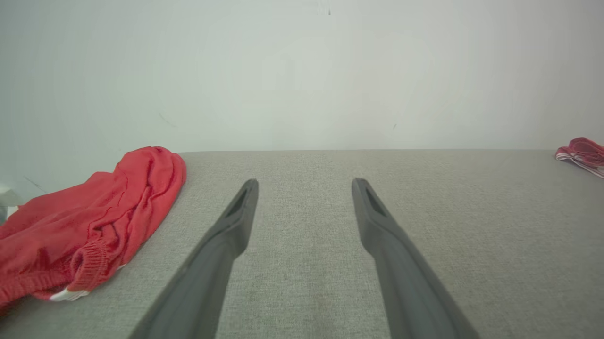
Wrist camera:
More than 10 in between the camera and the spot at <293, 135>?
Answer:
yes
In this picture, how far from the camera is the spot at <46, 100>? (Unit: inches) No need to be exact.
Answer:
21 in
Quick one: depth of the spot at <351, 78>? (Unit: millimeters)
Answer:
539 mm
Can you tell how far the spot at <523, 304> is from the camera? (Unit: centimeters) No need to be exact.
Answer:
18 cm
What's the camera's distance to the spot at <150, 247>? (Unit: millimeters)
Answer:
238 mm
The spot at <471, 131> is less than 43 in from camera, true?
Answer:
yes
